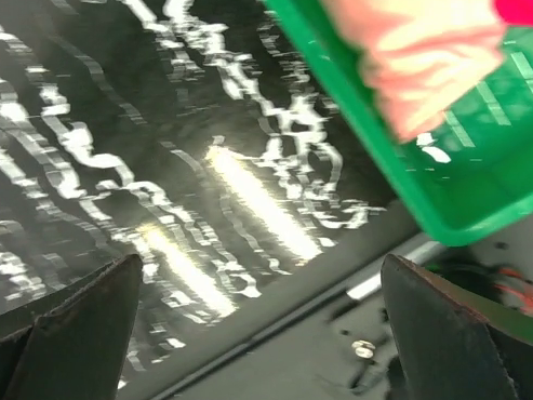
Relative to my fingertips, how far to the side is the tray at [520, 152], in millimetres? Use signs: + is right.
169
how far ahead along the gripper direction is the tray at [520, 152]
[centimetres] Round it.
12
